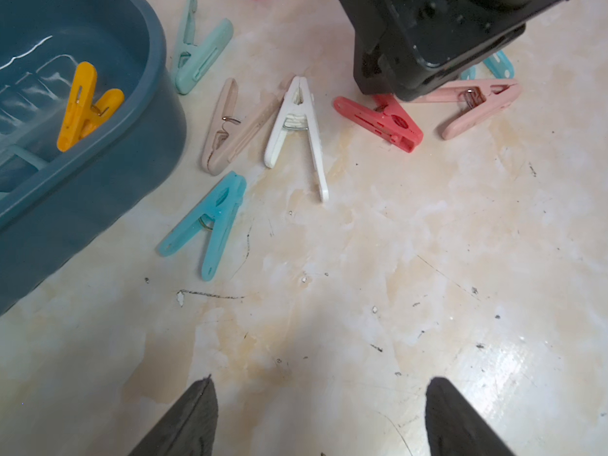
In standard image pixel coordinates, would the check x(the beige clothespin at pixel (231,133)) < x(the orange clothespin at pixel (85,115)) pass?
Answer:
no
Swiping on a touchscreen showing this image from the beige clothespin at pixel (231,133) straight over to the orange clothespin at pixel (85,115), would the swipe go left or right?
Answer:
left
